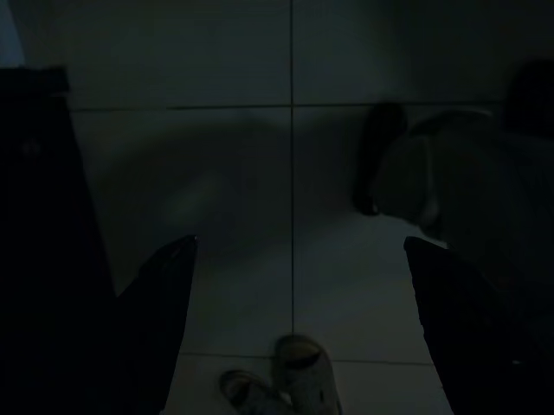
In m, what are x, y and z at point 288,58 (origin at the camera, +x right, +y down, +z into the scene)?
(0.018, -0.231, 0.532)

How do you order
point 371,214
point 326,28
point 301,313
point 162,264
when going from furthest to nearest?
point 301,313, point 371,214, point 326,28, point 162,264

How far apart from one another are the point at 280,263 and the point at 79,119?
448 mm

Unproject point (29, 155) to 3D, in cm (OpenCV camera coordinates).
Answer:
(-36.7, -7.9, 51.0)

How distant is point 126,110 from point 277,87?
25.9cm

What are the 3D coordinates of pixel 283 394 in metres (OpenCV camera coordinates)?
(0.015, 0.438, 0.806)

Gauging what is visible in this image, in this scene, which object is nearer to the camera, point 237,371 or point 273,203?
point 273,203

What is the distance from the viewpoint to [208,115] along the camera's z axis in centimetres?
57.5

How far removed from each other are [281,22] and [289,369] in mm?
675

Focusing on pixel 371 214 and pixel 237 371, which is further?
pixel 237 371

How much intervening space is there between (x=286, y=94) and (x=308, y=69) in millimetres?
51

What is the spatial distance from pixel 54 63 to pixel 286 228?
47.7cm

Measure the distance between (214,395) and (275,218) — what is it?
20.80 inches

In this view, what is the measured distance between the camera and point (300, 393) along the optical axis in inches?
29.35

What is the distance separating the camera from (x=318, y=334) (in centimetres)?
75.6

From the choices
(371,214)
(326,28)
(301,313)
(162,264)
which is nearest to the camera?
(162,264)

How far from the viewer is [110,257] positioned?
2.343 feet

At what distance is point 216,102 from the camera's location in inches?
22.28

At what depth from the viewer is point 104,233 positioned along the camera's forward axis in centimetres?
69.3

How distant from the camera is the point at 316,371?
0.744 m

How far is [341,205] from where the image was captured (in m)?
0.623

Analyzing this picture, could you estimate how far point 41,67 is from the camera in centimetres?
52.7

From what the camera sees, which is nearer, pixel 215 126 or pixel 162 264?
pixel 162 264
